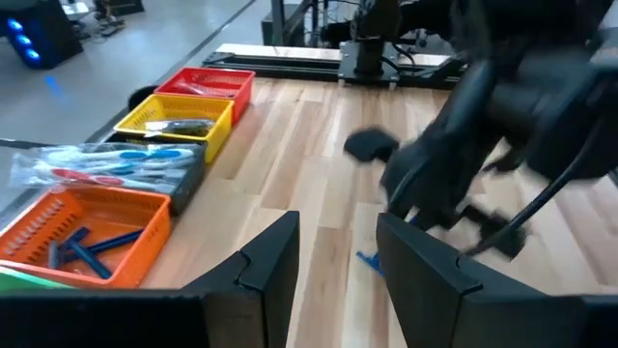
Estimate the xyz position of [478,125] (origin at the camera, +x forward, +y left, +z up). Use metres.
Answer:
(0.239, -0.129, 0.040)

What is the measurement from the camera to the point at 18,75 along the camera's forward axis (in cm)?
275.3

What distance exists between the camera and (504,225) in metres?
0.256

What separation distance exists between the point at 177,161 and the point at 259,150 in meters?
0.137

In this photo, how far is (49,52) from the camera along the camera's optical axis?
2850 millimetres

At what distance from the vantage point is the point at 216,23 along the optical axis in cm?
375.2

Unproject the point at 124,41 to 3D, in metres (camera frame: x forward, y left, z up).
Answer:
(3.394, 2.047, 1.488)

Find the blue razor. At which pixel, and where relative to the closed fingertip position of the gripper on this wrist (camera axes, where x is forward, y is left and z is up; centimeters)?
[367,260], offset (25.0, -5.5, -7.7)

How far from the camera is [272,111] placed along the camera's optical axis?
1.980 ft

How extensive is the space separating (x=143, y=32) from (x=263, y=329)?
4.344 meters

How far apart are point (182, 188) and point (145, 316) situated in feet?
1.261

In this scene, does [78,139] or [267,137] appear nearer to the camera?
[267,137]

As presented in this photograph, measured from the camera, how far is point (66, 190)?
14.87 inches

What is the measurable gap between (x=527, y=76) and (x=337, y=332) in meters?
0.264

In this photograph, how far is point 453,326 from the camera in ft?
0.199

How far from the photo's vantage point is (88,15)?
12.000 ft

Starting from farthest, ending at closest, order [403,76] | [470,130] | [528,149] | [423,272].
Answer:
1. [403,76]
2. [470,130]
3. [528,149]
4. [423,272]

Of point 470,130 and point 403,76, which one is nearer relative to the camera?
point 470,130
